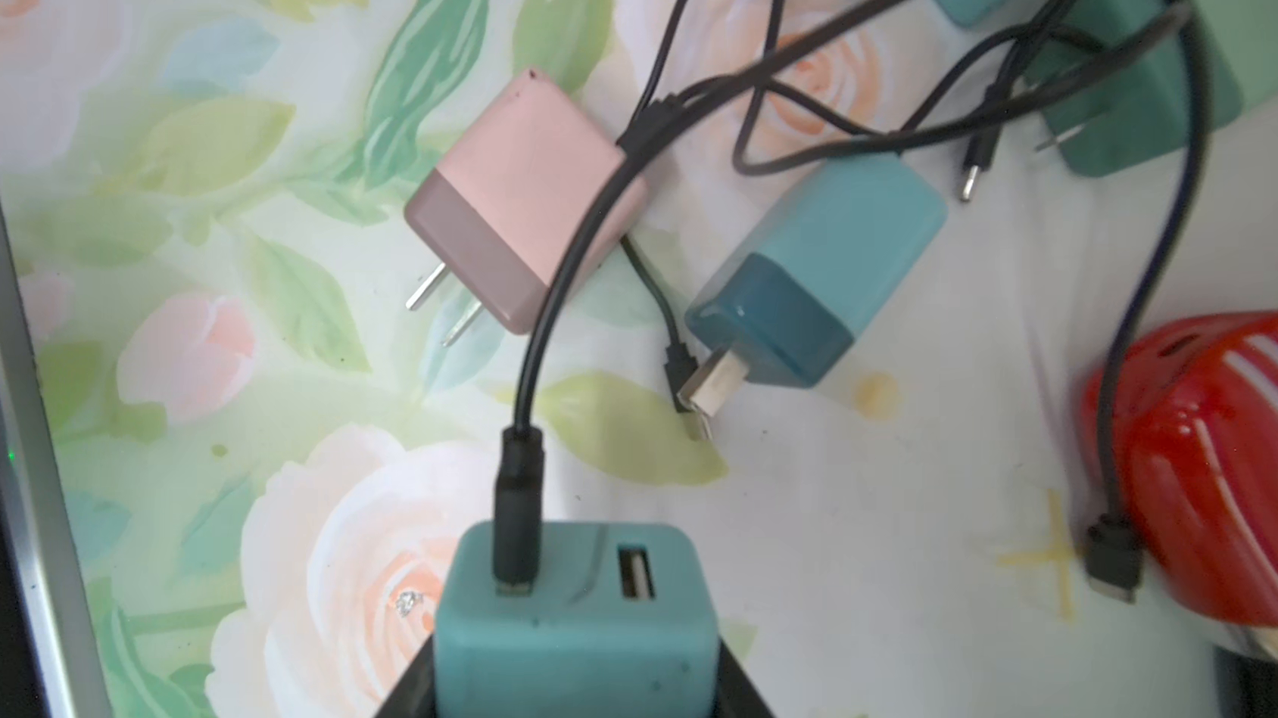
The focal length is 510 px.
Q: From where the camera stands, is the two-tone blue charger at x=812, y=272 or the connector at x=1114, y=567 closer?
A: The nearer one is the two-tone blue charger.
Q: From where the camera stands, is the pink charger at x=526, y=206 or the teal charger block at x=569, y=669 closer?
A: The nearer one is the teal charger block.
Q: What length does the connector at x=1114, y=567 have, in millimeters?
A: Around 22 mm long.
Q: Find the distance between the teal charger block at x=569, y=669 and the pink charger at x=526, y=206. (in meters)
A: My estimate is 0.081 m.
